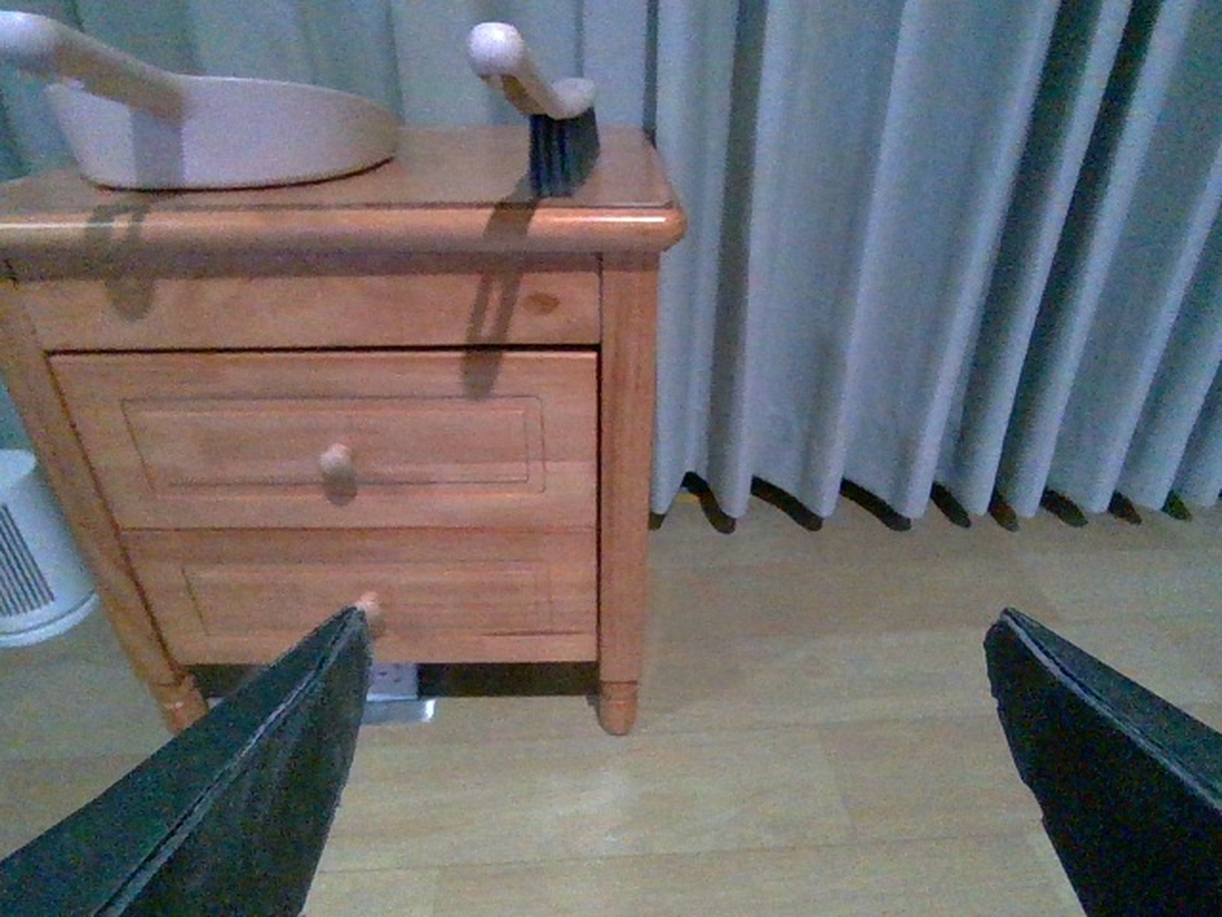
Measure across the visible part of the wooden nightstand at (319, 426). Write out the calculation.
Physical size ≈ 43.8 cm
Edge pixels: (28, 423), (650, 431)
Size in pixels = sqrt((650 - 28)^2 + (431 - 423)^2) = 622 px
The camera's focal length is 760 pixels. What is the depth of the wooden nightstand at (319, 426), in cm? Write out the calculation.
Depth = focal length * physical size / size in pixels = 760 * 43.8 / 622 = 53.5 cm
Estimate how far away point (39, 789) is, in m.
0.667
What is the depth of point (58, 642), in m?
0.823
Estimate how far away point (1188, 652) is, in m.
0.851
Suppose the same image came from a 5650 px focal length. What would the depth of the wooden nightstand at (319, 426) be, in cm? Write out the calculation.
Depth = focal length * physical size / size in pixels = 5650 * 43.8 / 622 = 397.9 cm
